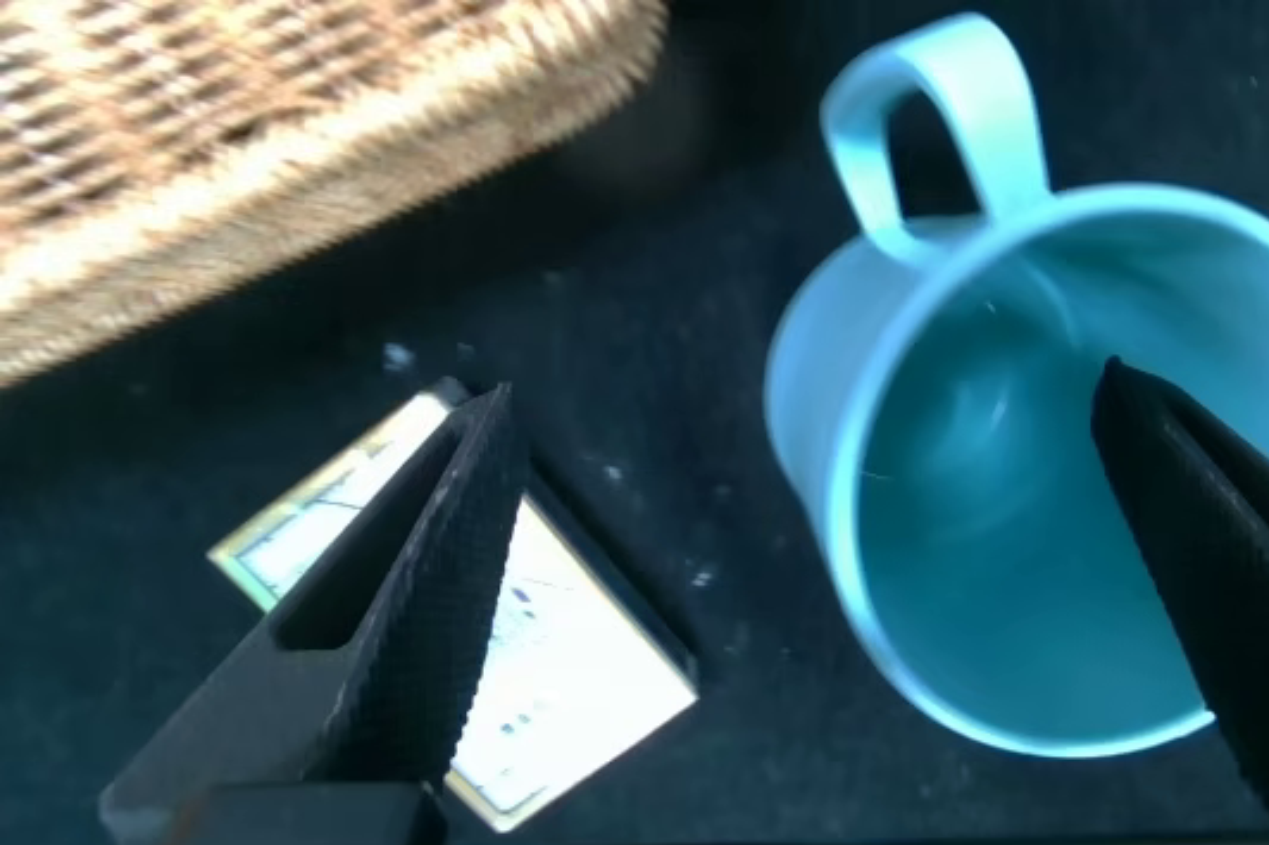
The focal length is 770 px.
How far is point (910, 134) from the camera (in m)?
0.19
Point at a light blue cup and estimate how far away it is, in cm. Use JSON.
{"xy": [955, 324], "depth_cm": 18.2}
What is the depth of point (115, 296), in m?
0.14
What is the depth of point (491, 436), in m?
0.10
